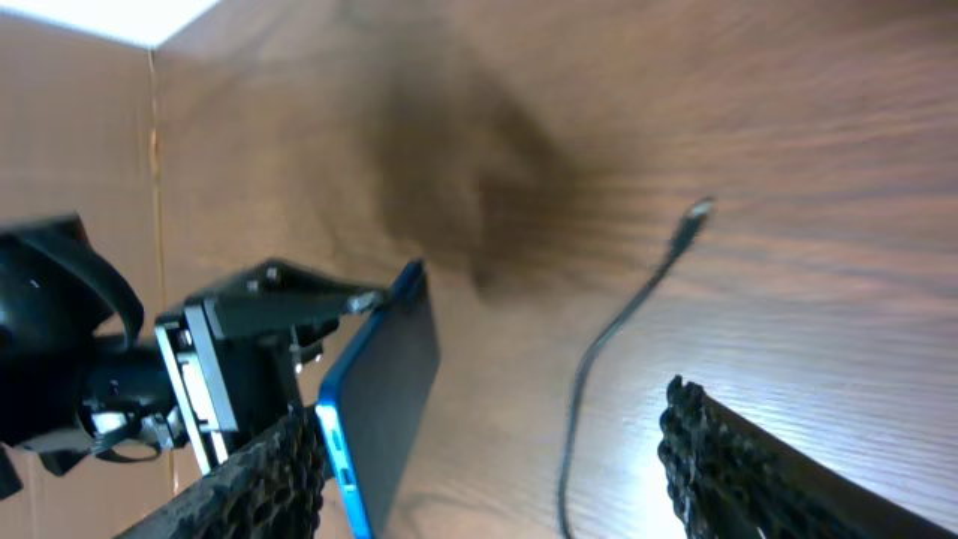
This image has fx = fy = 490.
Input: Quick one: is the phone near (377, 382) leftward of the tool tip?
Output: Yes.
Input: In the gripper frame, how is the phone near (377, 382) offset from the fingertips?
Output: Left: 4.3 cm, down: 6.4 cm, forward: 10.2 cm.
